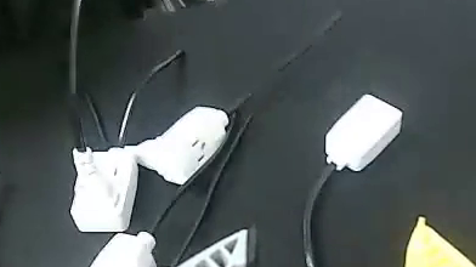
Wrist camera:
the white plug seen at (369, 126) measured width:
3.1 cm
approx. length of the white plug seen at (369, 126):
5.1 cm
